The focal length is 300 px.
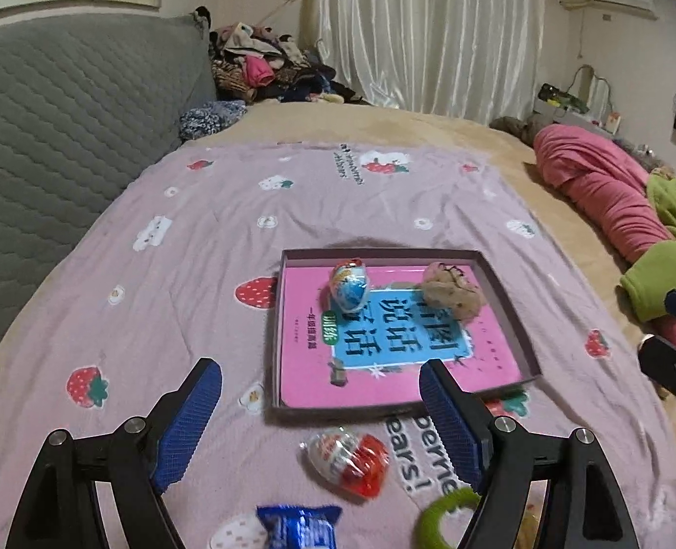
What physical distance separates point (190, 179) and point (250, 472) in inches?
24.29

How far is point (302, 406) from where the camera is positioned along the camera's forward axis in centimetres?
28.1

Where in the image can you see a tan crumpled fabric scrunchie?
(451, 288)

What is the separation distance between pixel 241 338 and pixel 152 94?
962 mm

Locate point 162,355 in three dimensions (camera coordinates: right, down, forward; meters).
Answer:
(-0.203, 0.094, 0.300)

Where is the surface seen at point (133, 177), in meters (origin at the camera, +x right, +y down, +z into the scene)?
(-0.591, -0.287, 0.702)

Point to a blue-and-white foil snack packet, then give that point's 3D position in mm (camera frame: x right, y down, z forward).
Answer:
[301, 540], at (-25, 207, 166)

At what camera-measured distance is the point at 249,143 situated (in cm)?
82.0

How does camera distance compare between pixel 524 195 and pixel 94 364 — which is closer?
pixel 94 364

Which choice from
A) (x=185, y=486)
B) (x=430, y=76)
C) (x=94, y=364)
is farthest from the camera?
(x=430, y=76)

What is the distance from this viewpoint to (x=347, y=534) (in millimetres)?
186

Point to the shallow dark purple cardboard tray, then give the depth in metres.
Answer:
[504, 308], 0.377 metres

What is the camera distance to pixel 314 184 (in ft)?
2.022

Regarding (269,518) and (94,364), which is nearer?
(269,518)

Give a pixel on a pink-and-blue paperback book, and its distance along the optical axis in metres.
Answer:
(396, 337), 0.352 metres

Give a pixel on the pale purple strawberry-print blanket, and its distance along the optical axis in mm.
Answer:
(180, 250), 438 mm

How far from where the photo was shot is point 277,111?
1234mm

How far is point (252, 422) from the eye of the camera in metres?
0.263

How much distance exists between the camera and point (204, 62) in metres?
1.129

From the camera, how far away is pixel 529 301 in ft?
1.335

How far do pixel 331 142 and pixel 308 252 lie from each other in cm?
57.8

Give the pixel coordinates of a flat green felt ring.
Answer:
(440,523)
